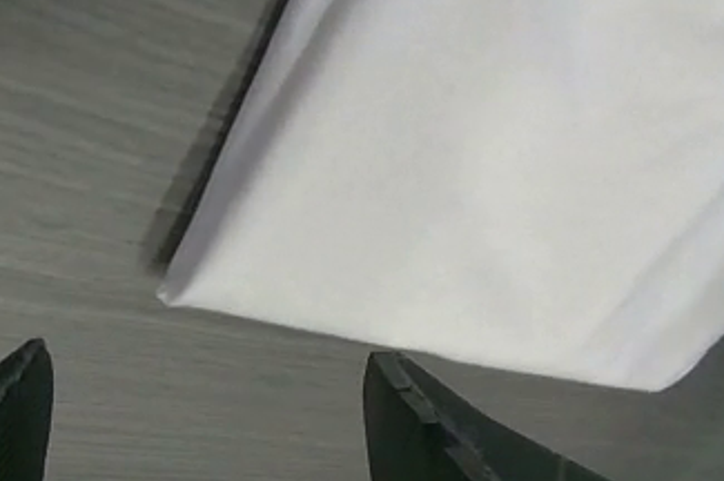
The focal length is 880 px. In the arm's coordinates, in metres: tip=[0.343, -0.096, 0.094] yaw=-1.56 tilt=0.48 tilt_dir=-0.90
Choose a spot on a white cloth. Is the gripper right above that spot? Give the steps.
White cloth: pixel (611, 27)
Spot straight below the gripper: (89, 154)
Gap right in the picture ≈ 0.142 m
Gap up in the picture ≈ 0.017 m
Picture right, in the arm's axes = (cos(yaw), sin(yaw)) = (cos(-1.56), sin(-1.56)) = (0.011, -1.000)
Picture up, in the arm's axes = (-sin(yaw), cos(yaw)) = (1.000, 0.011)
Move = gap right × picture right + gap up × picture up = 0.142 × (0.011, -1.000) + 0.017 × (1.000, 0.011) = (0.019, -0.142) m
New position = tip + move = (0.343, -0.096) + (0.019, -0.142) = (0.362, -0.238) m
Distance to move = √(0.019² + (-0.142)²) = 0.143 m
Lined up (within 0.02 m)? 0.143 ≥ 0.02, so no
